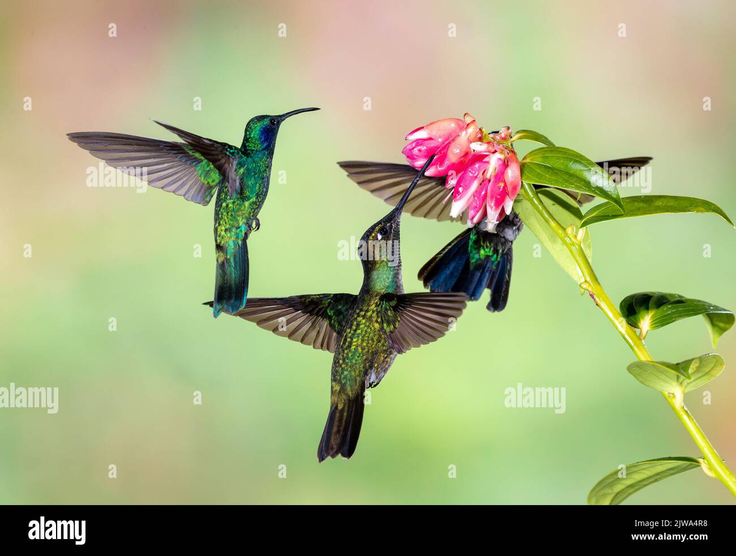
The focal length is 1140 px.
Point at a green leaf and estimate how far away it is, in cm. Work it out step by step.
Position in the image: (650, 208)
Edge pixels: (586, 212), (717, 205)
Size in pixels = sqrt((717 - 586)**2 + (212 - 205)**2) = 131 px
True size ~ 4.9 cm
Distance = focal length * true size / size in pixels = 1140 * 4.9 / 131 = 42.6 cm
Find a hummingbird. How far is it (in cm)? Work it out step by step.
Position in the image: (475, 242)
Edge pixels: (340, 167), (645, 164)
Size in pixels = sqrt((645 - 340)**2 + (167 - 164)**2) = 305 px
True size ~ 13.3 cm
Distance = focal length * true size / size in pixels = 1140 * 13.3 / 305 = 49.7 cm
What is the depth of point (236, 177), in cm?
47.2
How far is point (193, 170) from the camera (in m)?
0.491
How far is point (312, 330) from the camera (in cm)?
48.1
